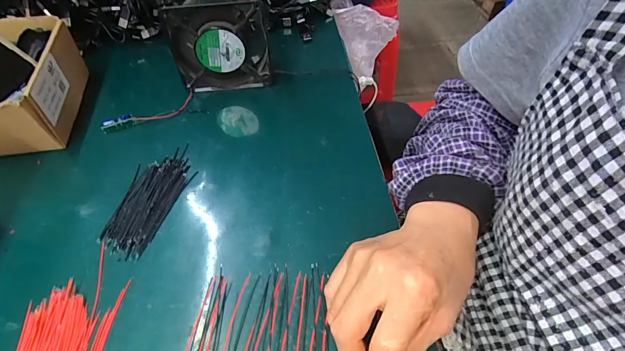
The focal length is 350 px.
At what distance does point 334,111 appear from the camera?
0.445 m

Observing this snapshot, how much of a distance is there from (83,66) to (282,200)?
355 mm

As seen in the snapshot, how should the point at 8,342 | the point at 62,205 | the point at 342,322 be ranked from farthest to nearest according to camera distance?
the point at 62,205
the point at 8,342
the point at 342,322

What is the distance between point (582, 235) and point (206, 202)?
30.4cm

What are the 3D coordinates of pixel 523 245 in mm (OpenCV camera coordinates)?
(138, 46, 238)

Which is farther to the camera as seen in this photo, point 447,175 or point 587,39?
point 447,175

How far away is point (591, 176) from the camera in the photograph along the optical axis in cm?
19.0

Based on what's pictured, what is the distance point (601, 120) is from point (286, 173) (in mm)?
267

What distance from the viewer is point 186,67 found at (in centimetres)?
44.0

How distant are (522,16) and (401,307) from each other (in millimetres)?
244

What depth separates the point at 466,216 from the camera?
278 mm

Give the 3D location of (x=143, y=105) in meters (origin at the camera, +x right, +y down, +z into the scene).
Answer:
(-0.248, -0.102, 0.489)

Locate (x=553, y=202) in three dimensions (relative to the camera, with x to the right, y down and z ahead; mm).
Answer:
(139, 15, 210)

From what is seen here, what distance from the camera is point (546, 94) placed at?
23.9 centimetres

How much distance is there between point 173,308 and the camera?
0.295 meters

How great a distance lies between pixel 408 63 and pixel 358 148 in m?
1.328

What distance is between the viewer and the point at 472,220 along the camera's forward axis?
0.907 ft

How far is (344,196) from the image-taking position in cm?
36.5

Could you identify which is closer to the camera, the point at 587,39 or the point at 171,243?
the point at 587,39

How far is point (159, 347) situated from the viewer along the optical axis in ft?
0.903

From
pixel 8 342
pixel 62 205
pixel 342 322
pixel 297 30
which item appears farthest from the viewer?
pixel 297 30

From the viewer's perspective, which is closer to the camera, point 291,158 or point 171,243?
point 171,243

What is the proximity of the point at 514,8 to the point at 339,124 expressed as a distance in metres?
0.206
